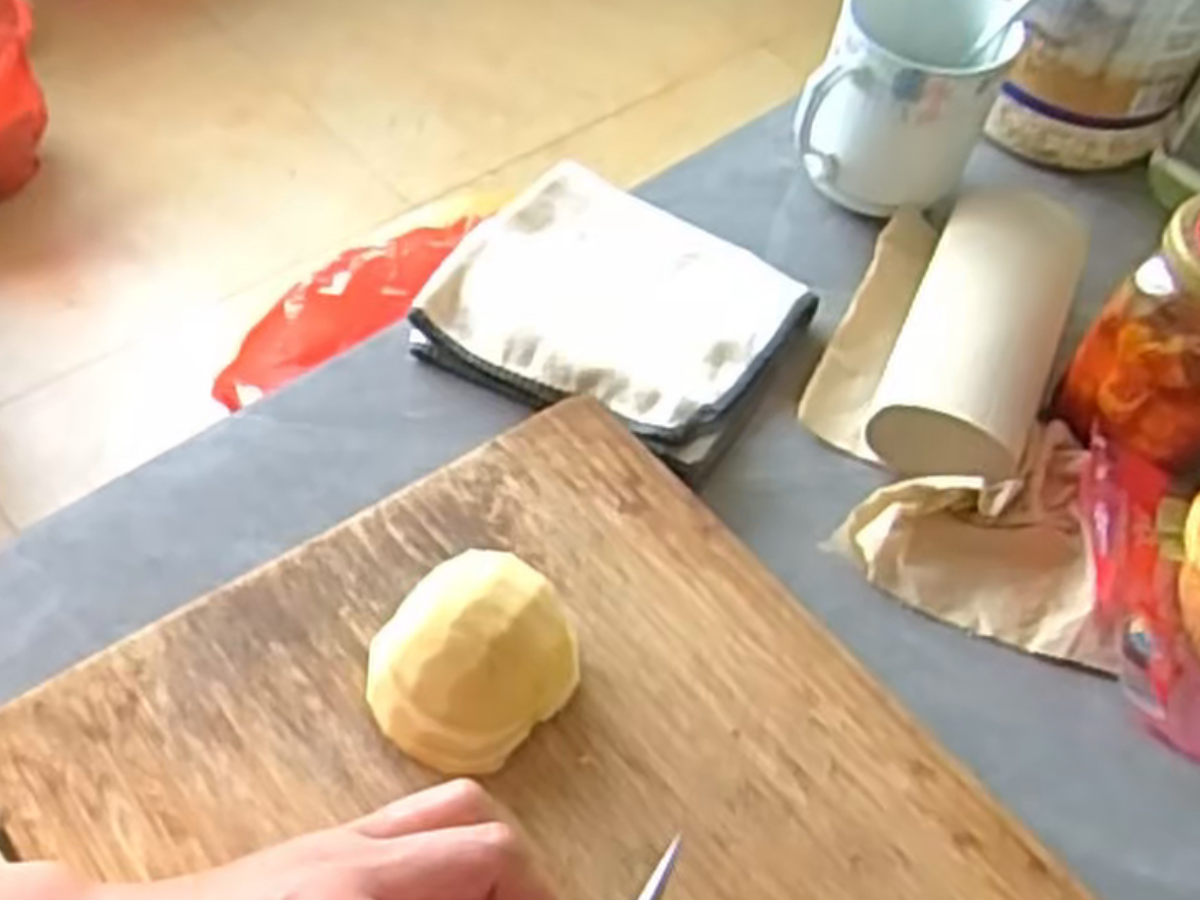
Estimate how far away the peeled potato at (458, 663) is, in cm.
43.5
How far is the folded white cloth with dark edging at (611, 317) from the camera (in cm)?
56.9
